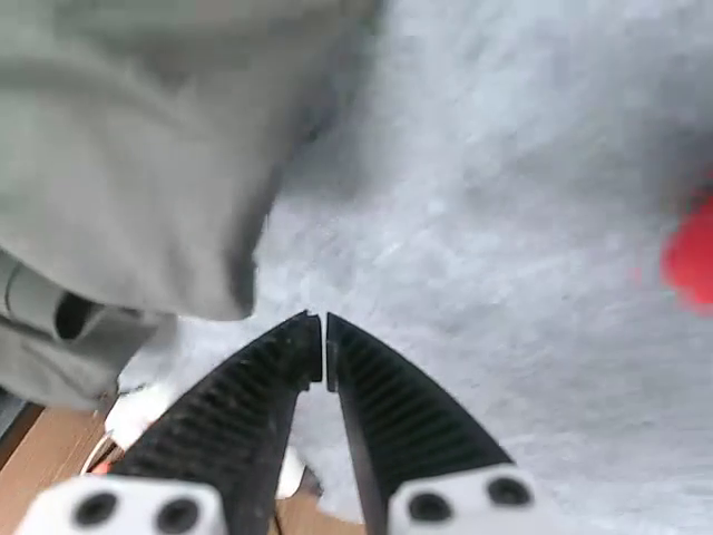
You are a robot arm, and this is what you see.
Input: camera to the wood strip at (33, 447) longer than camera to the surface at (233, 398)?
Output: Yes
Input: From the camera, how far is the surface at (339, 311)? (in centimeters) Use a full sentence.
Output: The depth of the surface at (339, 311) is 18.2 cm.
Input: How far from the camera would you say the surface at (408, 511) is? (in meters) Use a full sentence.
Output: Seen from the camera, the surface at (408, 511) lies at a depth of 0.073 m.
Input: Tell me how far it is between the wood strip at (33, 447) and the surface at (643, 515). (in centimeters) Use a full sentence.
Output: In the real scene, the wood strip at (33, 447) and the surface at (643, 515) are separated by 32.6 cm, point to point.
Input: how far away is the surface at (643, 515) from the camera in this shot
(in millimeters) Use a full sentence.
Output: The distance from the camera to the surface at (643, 515) is 238 mm.
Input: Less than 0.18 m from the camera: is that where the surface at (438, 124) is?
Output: Yes
